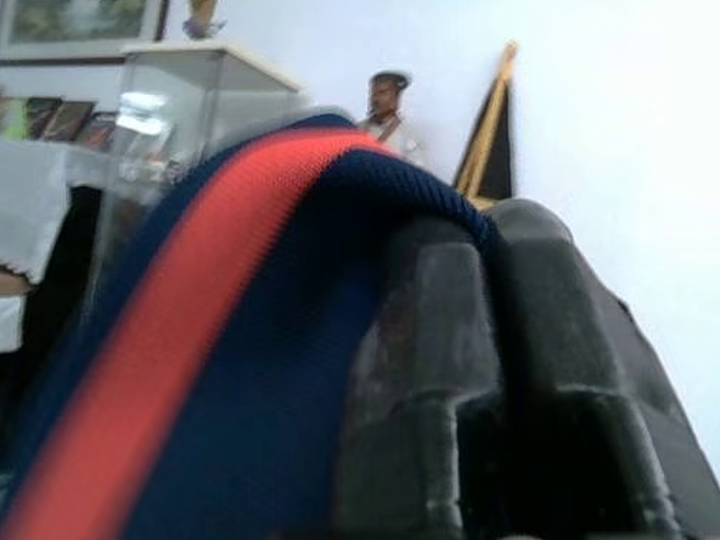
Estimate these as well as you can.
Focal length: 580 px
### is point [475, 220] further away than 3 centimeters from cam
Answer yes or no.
Yes.

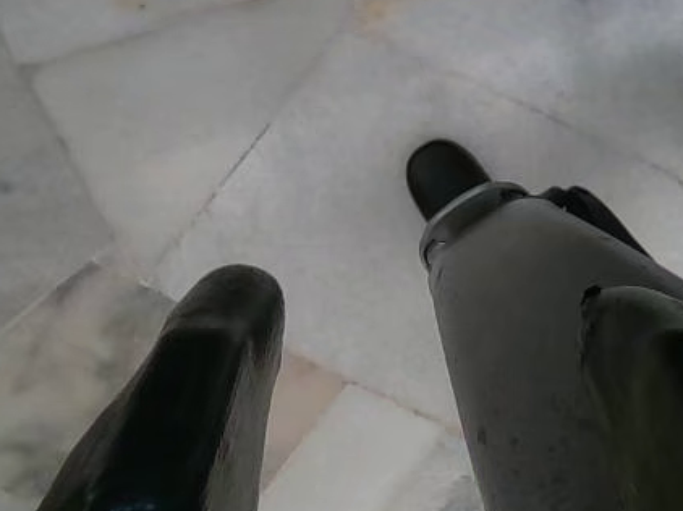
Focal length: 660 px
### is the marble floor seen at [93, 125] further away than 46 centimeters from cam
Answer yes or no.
Yes.

